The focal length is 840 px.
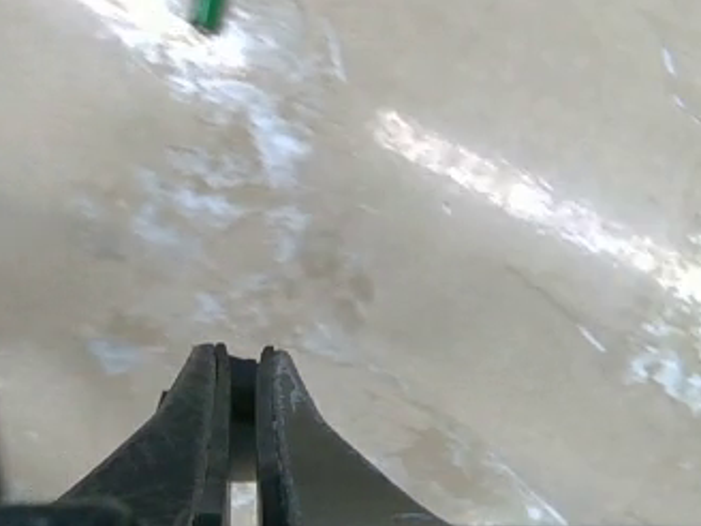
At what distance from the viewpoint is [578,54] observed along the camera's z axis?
303 millimetres

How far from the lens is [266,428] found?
103 millimetres

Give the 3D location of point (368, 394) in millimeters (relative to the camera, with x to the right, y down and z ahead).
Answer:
(6, 48, 310)

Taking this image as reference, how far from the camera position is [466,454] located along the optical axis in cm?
31.0

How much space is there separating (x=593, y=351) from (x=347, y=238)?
0.312 feet

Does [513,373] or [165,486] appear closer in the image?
[165,486]

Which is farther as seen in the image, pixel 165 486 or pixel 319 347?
pixel 319 347

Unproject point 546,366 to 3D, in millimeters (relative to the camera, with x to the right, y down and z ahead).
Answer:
(68, 37, 307)

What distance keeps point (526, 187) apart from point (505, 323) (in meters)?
0.049

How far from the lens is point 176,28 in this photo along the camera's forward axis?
309mm

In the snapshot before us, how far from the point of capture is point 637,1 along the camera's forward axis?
302 mm

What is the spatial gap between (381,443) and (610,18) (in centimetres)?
17.0

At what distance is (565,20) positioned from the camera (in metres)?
0.303

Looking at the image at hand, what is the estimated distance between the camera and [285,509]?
0.078 m

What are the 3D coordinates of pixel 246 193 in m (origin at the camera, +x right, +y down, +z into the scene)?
(-0.039, -0.026, 0.310)

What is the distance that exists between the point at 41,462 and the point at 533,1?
251 mm

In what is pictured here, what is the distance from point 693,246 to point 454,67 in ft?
0.339

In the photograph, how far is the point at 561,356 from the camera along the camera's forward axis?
30.7cm

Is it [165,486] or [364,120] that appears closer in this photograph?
[165,486]

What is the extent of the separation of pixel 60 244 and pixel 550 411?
191 millimetres

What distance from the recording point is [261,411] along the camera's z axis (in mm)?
110
